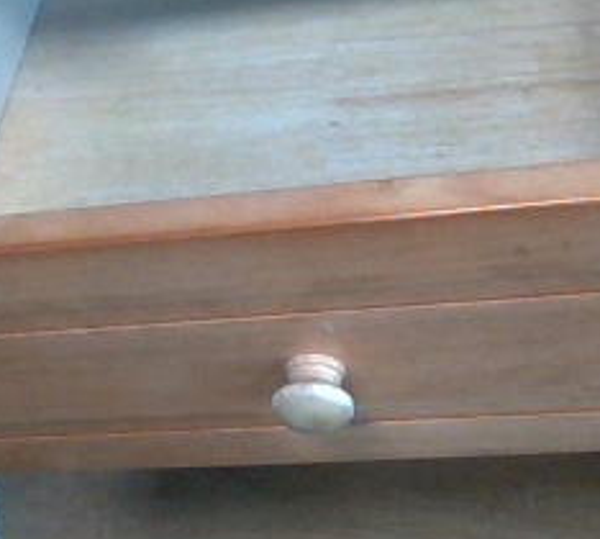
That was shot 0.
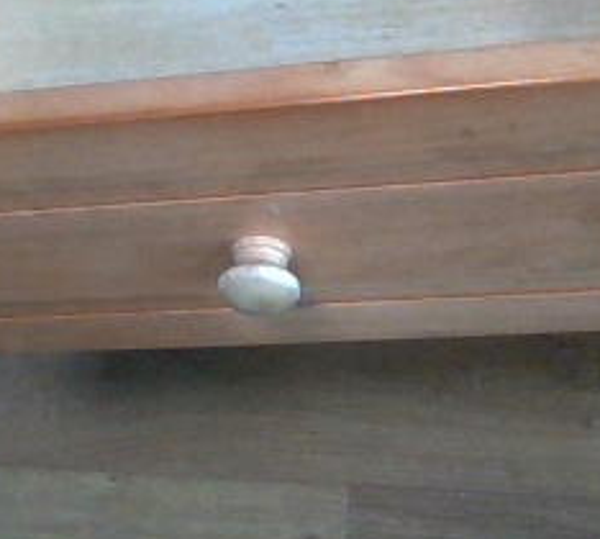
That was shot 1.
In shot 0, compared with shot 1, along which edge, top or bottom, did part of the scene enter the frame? top
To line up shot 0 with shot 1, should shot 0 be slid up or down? up
